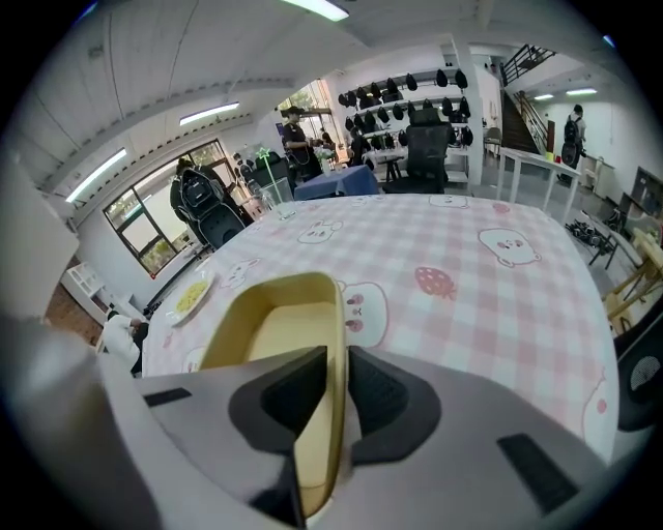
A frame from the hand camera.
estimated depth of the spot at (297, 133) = 190 cm
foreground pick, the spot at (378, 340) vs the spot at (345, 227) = The spot at (378, 340)
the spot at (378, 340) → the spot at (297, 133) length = 282 cm
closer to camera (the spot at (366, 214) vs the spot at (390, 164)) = The spot at (366, 214)
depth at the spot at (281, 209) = 51 cm
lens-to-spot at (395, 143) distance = 208 cm
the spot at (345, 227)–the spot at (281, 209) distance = 30 cm
